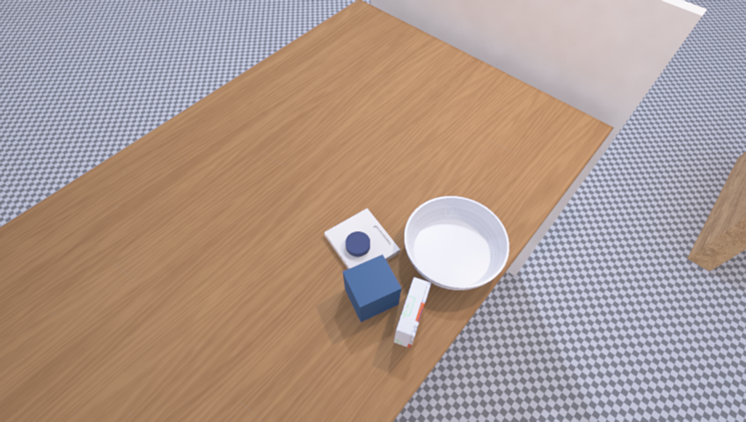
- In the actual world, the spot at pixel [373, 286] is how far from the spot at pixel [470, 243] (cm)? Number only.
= 17.1
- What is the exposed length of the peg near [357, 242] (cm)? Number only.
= 1.1
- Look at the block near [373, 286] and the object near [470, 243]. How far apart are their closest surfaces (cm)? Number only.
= 3.3
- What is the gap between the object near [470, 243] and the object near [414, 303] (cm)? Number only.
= 0.9
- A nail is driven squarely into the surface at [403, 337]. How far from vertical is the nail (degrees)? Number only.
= 89
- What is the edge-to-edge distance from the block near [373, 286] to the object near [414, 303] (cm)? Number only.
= 0.9
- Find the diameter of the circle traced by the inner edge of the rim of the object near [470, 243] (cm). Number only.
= 13.3
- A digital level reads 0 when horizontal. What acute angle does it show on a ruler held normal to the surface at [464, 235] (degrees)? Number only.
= 90
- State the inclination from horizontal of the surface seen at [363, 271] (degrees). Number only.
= 0
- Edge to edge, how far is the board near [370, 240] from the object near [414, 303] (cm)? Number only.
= 5.6
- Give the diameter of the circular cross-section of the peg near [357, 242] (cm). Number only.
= 3.5
